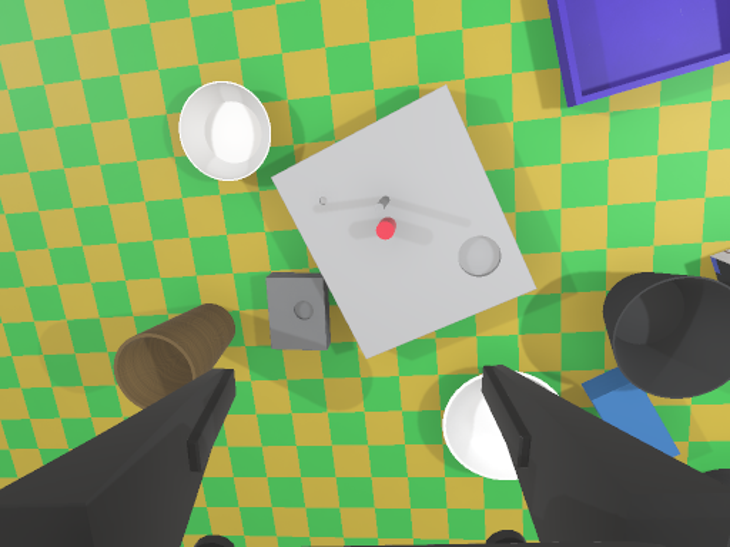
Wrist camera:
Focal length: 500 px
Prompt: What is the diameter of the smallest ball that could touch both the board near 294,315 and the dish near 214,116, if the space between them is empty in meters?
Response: 0.091 m

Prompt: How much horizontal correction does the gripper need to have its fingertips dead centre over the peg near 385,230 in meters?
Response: 0.019 m

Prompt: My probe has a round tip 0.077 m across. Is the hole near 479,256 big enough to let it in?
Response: no

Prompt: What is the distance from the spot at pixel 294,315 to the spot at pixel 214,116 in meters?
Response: 0.194 m

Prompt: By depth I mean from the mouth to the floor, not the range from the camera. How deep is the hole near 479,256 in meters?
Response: 0.006 m

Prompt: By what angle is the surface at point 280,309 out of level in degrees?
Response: 0 deg

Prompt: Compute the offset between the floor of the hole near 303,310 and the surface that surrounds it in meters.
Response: 0.004 m

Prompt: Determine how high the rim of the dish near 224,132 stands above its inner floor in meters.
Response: 0.018 m

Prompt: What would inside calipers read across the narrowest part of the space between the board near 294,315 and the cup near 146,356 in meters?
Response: 0.040 m

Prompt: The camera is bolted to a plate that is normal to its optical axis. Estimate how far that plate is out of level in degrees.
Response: 16 deg

